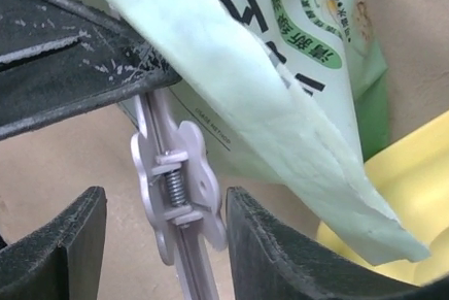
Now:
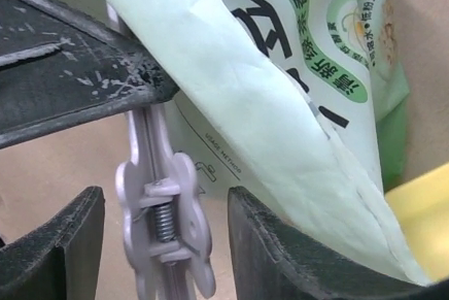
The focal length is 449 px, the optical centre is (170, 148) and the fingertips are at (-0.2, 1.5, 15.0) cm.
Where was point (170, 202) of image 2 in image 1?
[180, 168]
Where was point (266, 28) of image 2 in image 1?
[242, 5]
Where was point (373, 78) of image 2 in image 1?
[348, 50]
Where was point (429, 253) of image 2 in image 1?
[409, 211]
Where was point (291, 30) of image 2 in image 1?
[266, 7]
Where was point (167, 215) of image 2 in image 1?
[177, 182]
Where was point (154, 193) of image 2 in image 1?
[165, 161]
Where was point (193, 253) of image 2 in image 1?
[204, 211]
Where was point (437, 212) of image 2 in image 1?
[414, 172]
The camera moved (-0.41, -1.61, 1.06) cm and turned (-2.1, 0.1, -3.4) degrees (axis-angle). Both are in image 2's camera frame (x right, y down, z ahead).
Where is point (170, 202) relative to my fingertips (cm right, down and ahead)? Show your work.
In image 1: (180, 168)
Lens distortion: small
Without the rotation = (180, 168) rotated by (2.1, -0.1, 3.4) degrees = (178, 152)
Parallax in y = 152 - 202 = -50 px
Pixels from centre = 152 - 148 = 4 px
Depth = (focal length × move down - pixels from centre × move ahead) / parallax = (449 × (-1.61) - 4 × 1.06) / (-50) = (-722.89 - 4.24) / (-50) = -727.13 / (-50) = 14.5 cm
Right of the camera = (x - centre x) × depth / focal length = (170 - 170) × 14.5 / 449 = 0.0 cm
Down from the camera = (y - centre y) × depth / focal length = (202 - 148) × 14.5 / 449 = 1.7 cm
Offset = (right, down, depth) - fingertips = (0.0, 1.7, 14.5) - (-0.2, 1.5, 15.0) = (0.2, 0.2, -0.5) cm
Between the fingers? yes
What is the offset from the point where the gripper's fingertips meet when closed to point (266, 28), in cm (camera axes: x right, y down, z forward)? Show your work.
In image 1: (242, 5)
Lens distortion: small
Without the rotation = (242, 5) rotated by (2.1, -0.1, 3.4) degrees = (251, -9)
Parallax in y = -9 - 28 = -37 px
Pixels from centre = -9 - 148 = -157 px
Depth = (focal length × move down - pixels from centre × move ahead) / parallax = (449 × (-1.61) - (-157) × 1.06) / (-37) = (-722.89 - (-166.42)) / (-37) = -556.47 / (-37) = 15.0 cm
Right of the camera = (x - centre x) × depth / focal length = (266 - 170) × 15.0 / 449 = 3.2 cm
Down from the camera = (y - centre y) × depth / focal length = (28 - 148) × 15.0 / 449 = -4.0 cm
Offset = (right, down, depth) - fingertips = (3.2, -4.0, 15.0) - (-0.2, 1.5, 15.0) = (3.4, -5.5, 0.0) cm
Between the fingers? no
